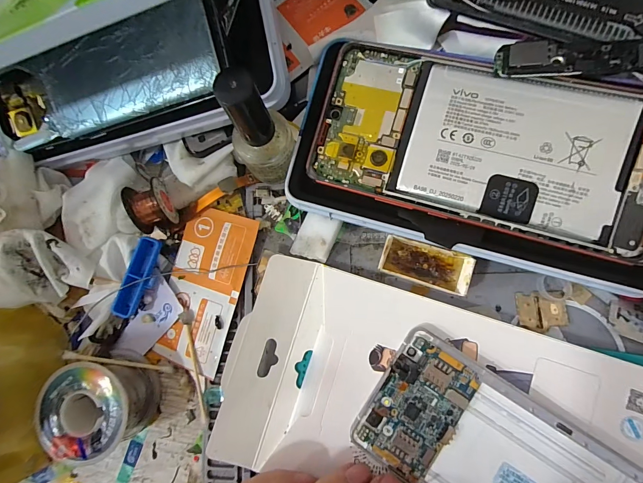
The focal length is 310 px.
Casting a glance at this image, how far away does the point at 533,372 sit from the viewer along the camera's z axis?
0.162 metres

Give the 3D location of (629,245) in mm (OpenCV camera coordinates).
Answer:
(140, 2, 140)

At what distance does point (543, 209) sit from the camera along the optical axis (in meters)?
0.142

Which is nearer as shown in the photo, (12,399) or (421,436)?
(421,436)

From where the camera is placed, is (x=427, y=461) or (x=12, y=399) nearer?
(x=427, y=461)

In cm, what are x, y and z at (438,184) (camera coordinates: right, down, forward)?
(5.7, -2.8, 15.0)

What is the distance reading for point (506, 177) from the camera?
0.145 m

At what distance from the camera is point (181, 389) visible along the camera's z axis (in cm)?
19.5

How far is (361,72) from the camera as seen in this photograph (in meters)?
0.161

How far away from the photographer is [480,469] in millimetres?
155

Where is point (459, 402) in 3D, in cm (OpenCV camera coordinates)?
(7.0, 8.2, 15.7)

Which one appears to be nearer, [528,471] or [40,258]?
[528,471]

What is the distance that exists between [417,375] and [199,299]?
136 millimetres

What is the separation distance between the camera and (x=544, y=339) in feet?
0.535

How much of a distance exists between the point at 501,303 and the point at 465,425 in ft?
0.223

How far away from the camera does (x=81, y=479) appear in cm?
19.7

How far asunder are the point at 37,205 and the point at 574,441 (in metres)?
0.329

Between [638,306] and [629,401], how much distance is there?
4.9 centimetres

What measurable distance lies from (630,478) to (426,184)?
0.559 ft

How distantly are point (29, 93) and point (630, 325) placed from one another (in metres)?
0.369

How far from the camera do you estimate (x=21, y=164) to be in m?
0.190
